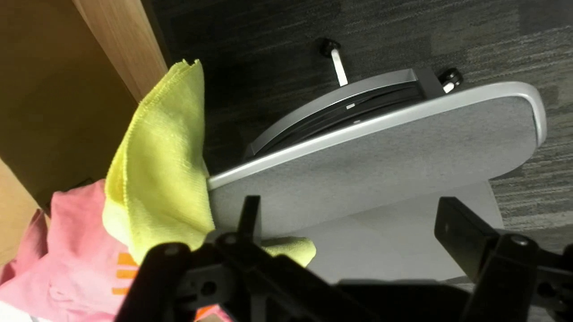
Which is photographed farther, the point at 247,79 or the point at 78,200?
the point at 247,79

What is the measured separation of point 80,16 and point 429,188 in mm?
619

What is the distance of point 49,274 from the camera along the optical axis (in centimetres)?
27.8

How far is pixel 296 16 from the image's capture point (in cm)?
120.8

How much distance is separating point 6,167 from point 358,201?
39.7 cm

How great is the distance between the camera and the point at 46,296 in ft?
0.950

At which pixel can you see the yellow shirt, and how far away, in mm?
[161,174], 219 mm

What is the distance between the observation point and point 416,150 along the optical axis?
19.7 centimetres

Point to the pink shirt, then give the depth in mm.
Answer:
[85, 255], 262 mm

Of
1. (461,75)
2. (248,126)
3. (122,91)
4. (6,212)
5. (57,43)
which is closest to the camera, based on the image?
(6,212)

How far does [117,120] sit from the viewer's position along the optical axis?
0.544 m

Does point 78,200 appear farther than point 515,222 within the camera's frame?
No

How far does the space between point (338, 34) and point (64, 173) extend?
103.4 cm

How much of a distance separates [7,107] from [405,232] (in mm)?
747

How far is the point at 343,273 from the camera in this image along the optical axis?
84.2 centimetres

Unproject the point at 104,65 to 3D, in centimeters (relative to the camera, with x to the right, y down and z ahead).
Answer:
(-31.6, -16.8, 56.5)

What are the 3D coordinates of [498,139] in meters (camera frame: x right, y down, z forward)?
(0.122, -0.013, 0.190)

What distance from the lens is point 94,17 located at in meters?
0.556

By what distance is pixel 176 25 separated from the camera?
50.87 inches

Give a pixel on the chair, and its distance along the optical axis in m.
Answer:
(380, 166), 0.205 m
